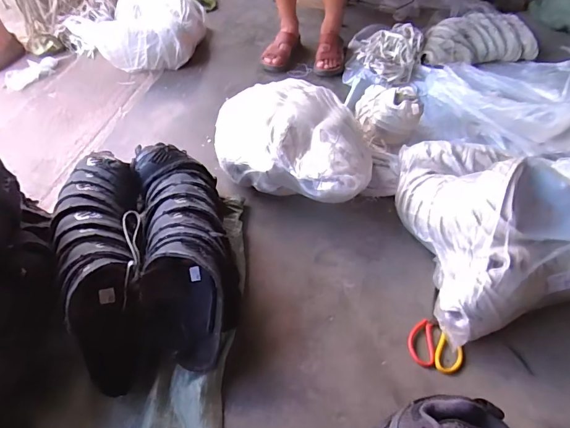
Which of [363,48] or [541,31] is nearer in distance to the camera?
[363,48]

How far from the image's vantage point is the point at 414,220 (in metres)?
0.97

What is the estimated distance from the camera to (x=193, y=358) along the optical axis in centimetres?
76.7

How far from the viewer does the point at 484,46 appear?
154.2 centimetres

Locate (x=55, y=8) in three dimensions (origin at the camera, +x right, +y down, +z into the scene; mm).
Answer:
(-947, -845, 1693)

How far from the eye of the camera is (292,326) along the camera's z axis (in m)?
0.89

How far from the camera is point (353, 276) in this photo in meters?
0.95

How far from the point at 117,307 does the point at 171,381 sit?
0.18 metres

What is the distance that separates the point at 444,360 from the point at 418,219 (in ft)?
1.02

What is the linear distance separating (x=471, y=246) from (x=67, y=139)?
1187 mm

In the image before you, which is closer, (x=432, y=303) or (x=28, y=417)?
(x=28, y=417)

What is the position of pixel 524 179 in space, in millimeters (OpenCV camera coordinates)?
(495, -71, 848)

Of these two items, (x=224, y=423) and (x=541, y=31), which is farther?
(x=541, y=31)

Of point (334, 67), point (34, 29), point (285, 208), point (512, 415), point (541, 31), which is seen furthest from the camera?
point (541, 31)

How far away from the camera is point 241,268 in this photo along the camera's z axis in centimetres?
95.2

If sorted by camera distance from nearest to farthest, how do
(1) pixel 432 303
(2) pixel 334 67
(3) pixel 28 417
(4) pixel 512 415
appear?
(3) pixel 28 417, (4) pixel 512 415, (1) pixel 432 303, (2) pixel 334 67

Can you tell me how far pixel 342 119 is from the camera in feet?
3.46

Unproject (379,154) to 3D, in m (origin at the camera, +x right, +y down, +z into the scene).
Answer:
(0.284, -0.178, 1.226)

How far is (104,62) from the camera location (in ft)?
5.24

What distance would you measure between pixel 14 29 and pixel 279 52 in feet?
4.61

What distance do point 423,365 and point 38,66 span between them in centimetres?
171.4

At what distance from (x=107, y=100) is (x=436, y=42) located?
46.72 inches

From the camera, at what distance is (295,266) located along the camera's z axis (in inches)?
38.52
